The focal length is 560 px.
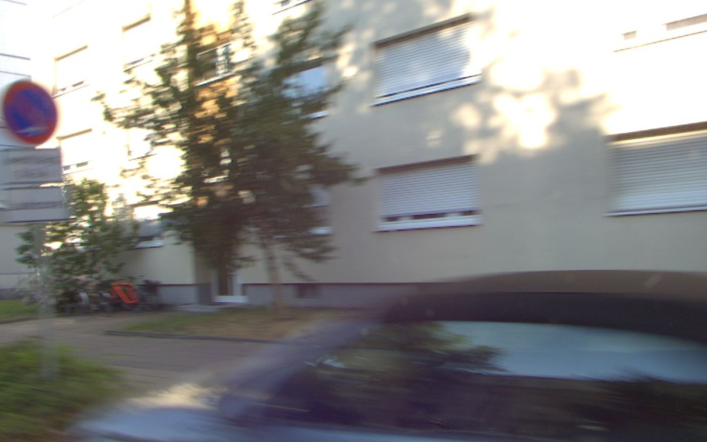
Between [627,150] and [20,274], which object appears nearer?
[627,150]

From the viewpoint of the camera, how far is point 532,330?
1751mm

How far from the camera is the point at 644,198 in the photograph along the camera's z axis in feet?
32.9

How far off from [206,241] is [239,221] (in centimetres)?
76

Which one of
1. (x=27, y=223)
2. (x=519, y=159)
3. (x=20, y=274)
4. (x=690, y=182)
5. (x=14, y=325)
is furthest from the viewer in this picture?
(x=20, y=274)

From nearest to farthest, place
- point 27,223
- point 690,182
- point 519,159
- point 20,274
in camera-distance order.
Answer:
1. point 27,223
2. point 690,182
3. point 519,159
4. point 20,274

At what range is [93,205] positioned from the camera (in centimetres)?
1668

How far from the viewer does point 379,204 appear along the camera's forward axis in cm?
1311

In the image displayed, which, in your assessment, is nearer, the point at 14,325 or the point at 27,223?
the point at 27,223

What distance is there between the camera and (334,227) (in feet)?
44.7

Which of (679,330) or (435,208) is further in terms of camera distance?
(435,208)

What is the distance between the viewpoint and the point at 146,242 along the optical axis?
18294 mm

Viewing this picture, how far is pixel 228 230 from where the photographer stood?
10932 mm

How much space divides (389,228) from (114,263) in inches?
421

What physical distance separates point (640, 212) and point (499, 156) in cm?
278

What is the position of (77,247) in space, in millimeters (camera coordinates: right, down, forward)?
(-8909, 827, 17985)

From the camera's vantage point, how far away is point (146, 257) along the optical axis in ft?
58.6

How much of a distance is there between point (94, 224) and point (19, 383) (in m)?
15.9

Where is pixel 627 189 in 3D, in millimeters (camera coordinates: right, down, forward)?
(4888, -527, 10209)

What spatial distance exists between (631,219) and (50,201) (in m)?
9.02

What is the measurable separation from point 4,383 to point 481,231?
8.75 metres

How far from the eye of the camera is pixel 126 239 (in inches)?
687

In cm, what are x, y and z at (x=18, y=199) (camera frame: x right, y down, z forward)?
(-308, -18, 517)
